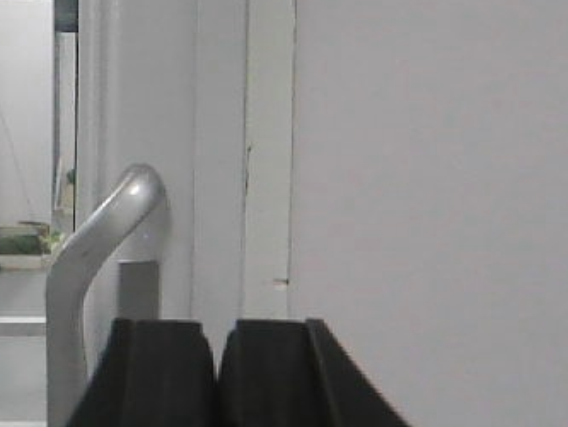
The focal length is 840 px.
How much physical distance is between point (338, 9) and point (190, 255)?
181 mm

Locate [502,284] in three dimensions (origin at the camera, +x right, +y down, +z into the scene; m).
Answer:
(0.146, 0.047, 0.590)

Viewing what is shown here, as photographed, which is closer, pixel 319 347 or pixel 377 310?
pixel 319 347

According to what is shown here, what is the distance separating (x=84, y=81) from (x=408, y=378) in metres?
0.292

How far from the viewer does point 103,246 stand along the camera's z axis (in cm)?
46.8

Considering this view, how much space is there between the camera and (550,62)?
0.550 metres

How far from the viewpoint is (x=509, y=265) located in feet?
1.934

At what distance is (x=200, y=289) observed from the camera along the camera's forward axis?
0.534 metres

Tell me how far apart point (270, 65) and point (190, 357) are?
0.428 meters

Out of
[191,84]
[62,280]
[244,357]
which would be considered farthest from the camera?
[191,84]

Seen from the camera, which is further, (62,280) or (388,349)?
(388,349)

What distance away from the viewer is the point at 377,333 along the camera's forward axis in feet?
1.908

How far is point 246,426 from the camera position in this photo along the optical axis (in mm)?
95

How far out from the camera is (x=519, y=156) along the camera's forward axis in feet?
1.844

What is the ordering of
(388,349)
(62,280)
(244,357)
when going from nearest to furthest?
(244,357)
(62,280)
(388,349)

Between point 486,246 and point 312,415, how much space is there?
507 millimetres

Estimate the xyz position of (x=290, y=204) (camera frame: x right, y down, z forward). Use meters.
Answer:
(0.004, -0.006, 0.541)

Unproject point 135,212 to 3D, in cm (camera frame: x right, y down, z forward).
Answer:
(-8.6, 0.0, 48.7)

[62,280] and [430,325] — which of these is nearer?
[62,280]

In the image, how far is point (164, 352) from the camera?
0.349ft

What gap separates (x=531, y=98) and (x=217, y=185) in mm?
208

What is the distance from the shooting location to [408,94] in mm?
540

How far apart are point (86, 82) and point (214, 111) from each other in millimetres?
89
